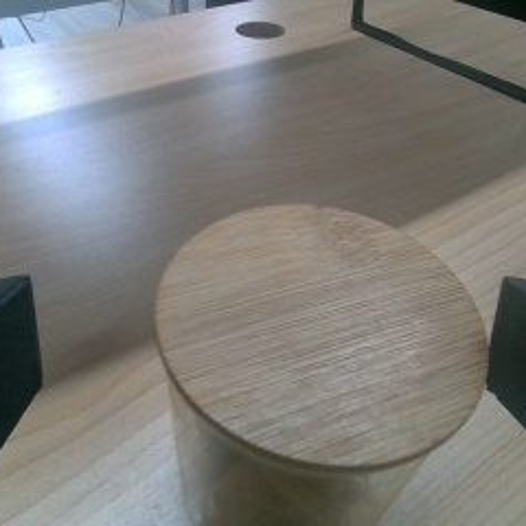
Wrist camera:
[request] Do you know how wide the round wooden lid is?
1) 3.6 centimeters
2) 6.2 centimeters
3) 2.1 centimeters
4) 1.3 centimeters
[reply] 2
